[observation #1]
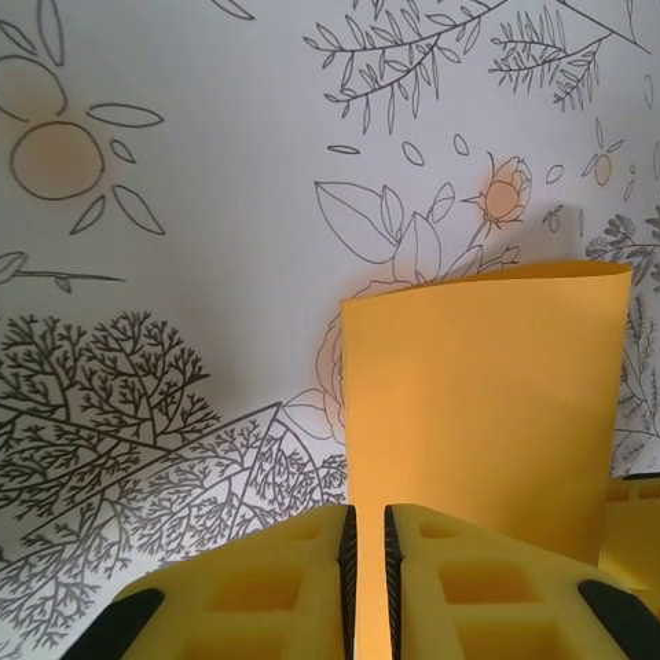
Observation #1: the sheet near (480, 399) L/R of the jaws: right
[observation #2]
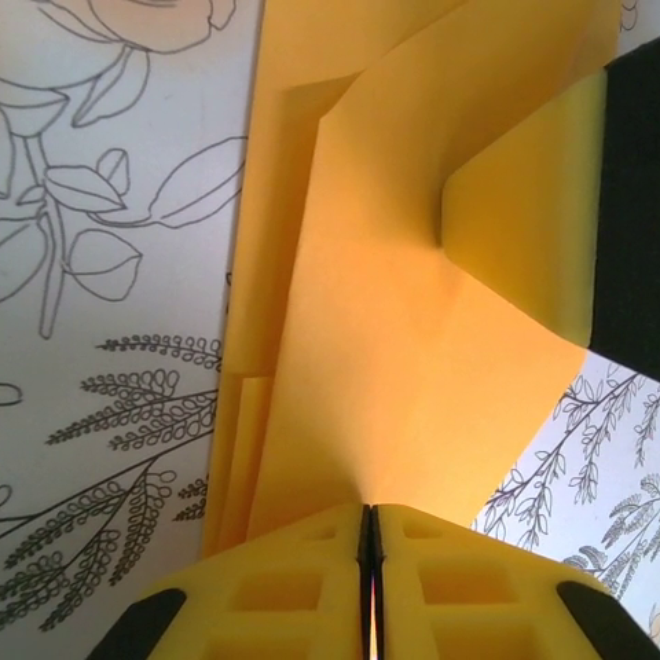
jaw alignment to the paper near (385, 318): right 0.3 centimeters / up 3.1 centimeters
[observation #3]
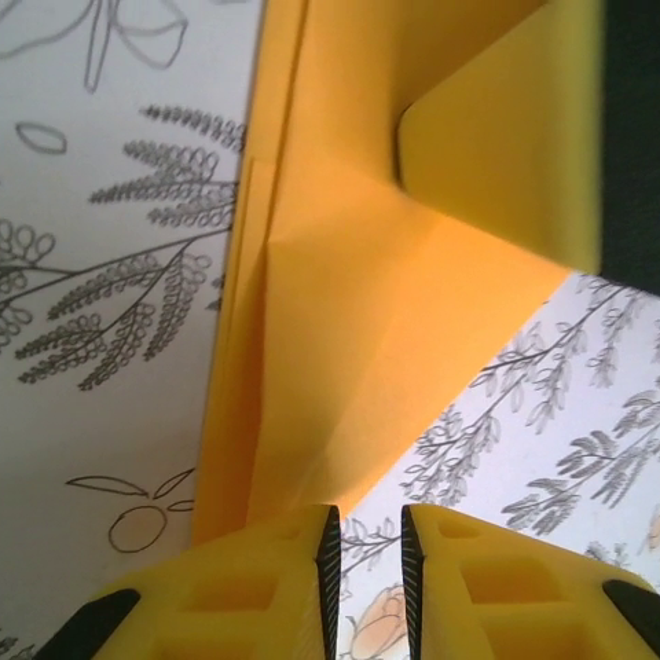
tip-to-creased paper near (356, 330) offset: left 0.3 centimeters / up 2.9 centimeters / forward 1.9 centimeters
